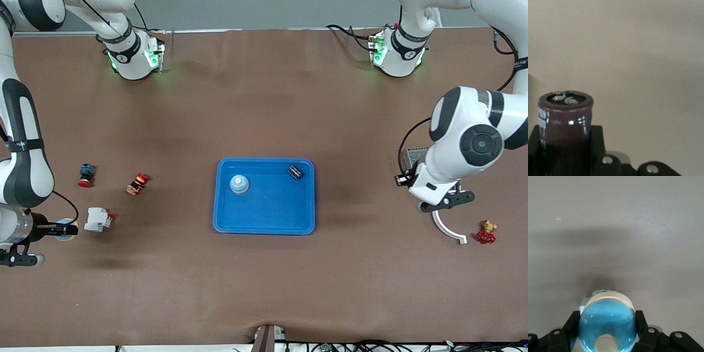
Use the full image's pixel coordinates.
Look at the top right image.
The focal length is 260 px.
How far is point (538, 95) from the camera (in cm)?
37.6
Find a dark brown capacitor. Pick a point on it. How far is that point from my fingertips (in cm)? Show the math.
Where the fingertips would meet: pixel (567, 149), depth ≈ 16.4 cm
Dark brown capacitor: pixel (565, 138), depth ≈ 12.4 cm
Ahead = object depth - fingertip depth = 12.4 - 16.4 = -4.0 cm
Right of the fingertips ≈ 0.2 cm
Down from the fingertips ≈ -2.0 cm
Distance = √(ahead² + right² + down²) = √((-4.0)² + 0.2² + (-2.0)²) = 4.5 cm
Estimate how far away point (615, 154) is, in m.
0.128
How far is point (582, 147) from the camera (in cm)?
12.8
